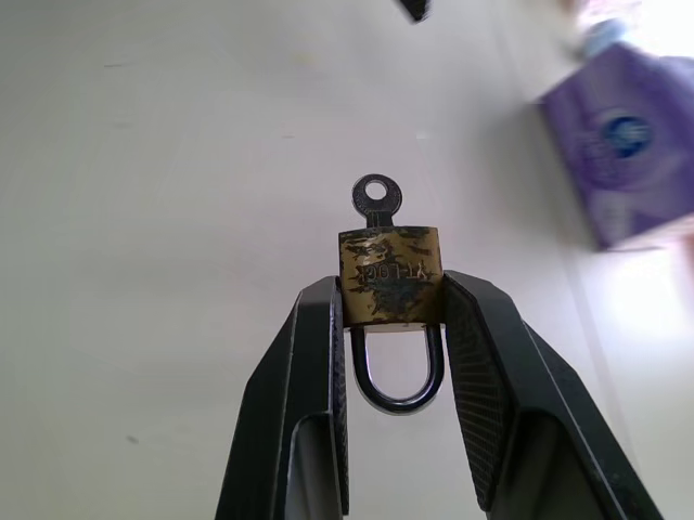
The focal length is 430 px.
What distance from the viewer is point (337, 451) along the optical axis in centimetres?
6.3

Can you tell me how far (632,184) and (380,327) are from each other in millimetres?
218

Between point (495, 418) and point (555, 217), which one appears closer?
point (495, 418)

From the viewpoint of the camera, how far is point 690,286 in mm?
299

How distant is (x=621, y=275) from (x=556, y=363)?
0.251 m

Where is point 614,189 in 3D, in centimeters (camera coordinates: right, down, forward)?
(15.8, -4.1, 24.5)

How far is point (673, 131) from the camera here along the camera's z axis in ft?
0.735

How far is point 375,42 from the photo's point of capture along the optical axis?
9.33 inches

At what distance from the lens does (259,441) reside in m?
0.058

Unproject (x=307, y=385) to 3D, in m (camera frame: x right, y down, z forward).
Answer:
(-0.005, 0.019, 0.063)

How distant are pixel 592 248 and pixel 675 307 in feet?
0.254

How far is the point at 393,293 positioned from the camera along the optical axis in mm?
93

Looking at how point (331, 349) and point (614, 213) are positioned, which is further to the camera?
point (614, 213)

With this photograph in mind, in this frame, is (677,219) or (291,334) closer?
(291,334)

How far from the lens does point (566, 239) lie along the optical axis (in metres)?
0.255

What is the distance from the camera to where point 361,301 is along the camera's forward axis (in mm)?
94

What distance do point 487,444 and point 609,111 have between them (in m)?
0.247
